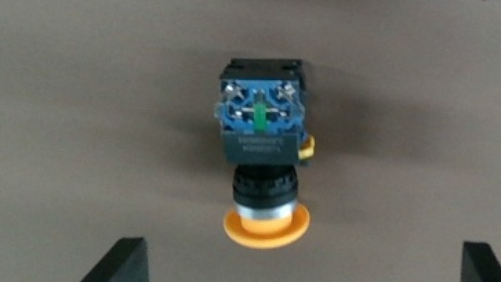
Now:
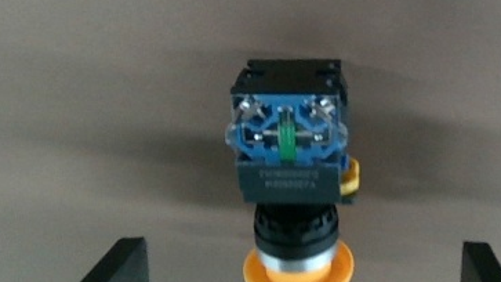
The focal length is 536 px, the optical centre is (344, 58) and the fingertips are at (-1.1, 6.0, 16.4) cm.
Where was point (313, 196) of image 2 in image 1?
[278, 158]
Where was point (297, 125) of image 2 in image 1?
[267, 103]
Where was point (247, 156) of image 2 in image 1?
[230, 127]
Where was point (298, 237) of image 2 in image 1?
[267, 191]
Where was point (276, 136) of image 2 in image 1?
[252, 112]
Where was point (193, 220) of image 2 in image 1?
[182, 191]
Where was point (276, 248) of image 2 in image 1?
[250, 200]
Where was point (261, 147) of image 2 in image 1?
[240, 120]
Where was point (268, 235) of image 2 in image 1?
[243, 190]
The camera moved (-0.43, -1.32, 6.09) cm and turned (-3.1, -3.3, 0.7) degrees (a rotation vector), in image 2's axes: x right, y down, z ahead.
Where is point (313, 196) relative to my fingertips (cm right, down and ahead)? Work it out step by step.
In image 1: (278, 158)
Lens distortion: small
Corrected for the turn = (278, 158) rotated by (3.1, 3.3, -0.7) degrees = (311, 128)
Parallax in y = 128 - 196 = -68 px
Pixels from centre = 128 - 58 = 70 px
Depth = (focal length · move down - pixels from centre · move ahead) / parallax = (536 · (-1.32) - 70 · 6.09) / (-68) = (-707.52 - 426.3) / (-68) = -1133.82 / (-68) = 16.7 cm
Right of the camera = (x - centre x) · depth / focal length = (313 - 344) · 16.7 / 536 = -1.0 cm
Down from the camera = (y - centre y) · depth / focal length = (196 - 58) · 16.7 / 536 = 4.3 cm
Offset = (right, down, depth) - fingertips = (-1.0, 4.3, 16.7) - (-1.1, 6.0, 16.4) = (0.1, -1.7, 0.3) cm
Is that point where the fingertips would close? maybe
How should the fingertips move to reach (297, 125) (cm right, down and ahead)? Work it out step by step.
In image 1: (267, 103)
Lens distortion: small
Corrected for the turn = (267, 103) rotated by (3.1, 3.3, -0.7) degrees = (299, 74)
Parallax in y = 74 - 125 = -51 px
Pixels from centre = 74 - 58 = 16 px
Depth = (focal length · move down - pixels from centre · move ahead) / parallax = (536 · (-1.32) - 16 · 6.09) / (-51) = (-707.52 - 97.44) / (-51) = -804.96 / (-51) = 15.8 cm
Right of the camera = (x - centre x) · depth / focal length = (297 - 344) · 15.8 / 536 = -1.4 cm
Down from the camera = (y - centre y) · depth / focal length = (125 - 58) · 15.8 / 536 = 2.0 cm
Offset = (right, down, depth) - fingertips = (-1.4, 2.0, 15.8) - (-1.1, 6.0, 16.4) = (-0.3, -4.0, -0.6) cm
Is that point where the fingertips would close? no
